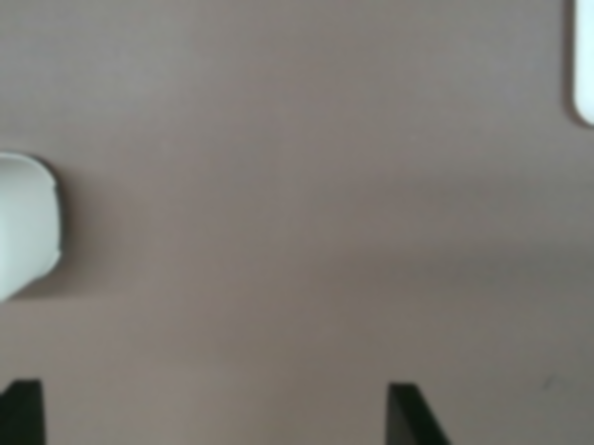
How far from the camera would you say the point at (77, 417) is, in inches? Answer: approximately 25.8in
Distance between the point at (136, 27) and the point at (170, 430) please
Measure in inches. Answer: approximately 17.6in
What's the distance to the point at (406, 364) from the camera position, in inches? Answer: approximately 26.1in
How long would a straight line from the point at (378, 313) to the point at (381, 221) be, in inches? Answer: approximately 4.0in
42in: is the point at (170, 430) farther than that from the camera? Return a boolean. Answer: false
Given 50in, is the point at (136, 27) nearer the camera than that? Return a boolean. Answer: true
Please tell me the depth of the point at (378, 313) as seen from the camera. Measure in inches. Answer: approximately 25.6in
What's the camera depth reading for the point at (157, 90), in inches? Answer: approximately 23.3in
